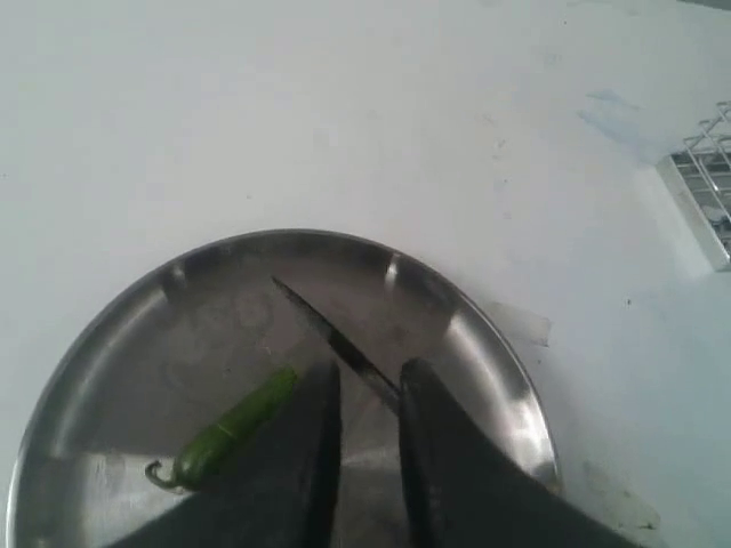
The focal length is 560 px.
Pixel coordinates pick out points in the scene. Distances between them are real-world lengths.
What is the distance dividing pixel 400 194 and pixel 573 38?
29.2 cm

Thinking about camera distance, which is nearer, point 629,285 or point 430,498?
point 430,498

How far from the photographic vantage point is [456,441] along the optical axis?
3.27 inches

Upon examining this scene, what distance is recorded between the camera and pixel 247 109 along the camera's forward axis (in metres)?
0.41

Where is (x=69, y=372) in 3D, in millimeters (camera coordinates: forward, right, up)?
(276, -143, -60)

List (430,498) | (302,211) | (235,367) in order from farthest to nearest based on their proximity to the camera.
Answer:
(302,211) > (235,367) > (430,498)

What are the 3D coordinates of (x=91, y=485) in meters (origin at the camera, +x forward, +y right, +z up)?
(0.256, -0.123, -0.107)

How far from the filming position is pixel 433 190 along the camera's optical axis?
410 millimetres

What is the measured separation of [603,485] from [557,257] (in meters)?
0.15

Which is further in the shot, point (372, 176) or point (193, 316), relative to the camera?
point (372, 176)

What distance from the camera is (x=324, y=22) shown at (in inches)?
19.27

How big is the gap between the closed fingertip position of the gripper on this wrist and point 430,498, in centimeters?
4.3

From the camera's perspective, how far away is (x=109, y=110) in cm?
38.1

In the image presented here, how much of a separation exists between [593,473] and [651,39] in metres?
0.47

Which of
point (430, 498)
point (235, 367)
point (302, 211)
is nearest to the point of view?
point (430, 498)

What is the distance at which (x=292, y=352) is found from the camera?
0.31m

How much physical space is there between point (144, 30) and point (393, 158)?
21.4 cm

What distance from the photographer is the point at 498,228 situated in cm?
40.3

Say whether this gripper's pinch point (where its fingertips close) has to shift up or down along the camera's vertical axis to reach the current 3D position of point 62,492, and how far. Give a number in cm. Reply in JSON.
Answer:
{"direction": "down", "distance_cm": 7.7}

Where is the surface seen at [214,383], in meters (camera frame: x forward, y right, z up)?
(0.294, -0.078, -0.070)

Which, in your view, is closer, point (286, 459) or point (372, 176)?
point (286, 459)

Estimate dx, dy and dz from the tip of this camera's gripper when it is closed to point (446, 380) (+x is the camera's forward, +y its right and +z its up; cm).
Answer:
(20.6, 4.6, -4.5)

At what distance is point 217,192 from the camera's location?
0.36 meters

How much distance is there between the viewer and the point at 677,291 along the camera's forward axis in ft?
1.34

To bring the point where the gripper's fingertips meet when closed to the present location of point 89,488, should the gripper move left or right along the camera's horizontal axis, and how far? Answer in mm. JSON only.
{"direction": "left", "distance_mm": 125}

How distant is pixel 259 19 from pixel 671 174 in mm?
362

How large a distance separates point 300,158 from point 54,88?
169 millimetres
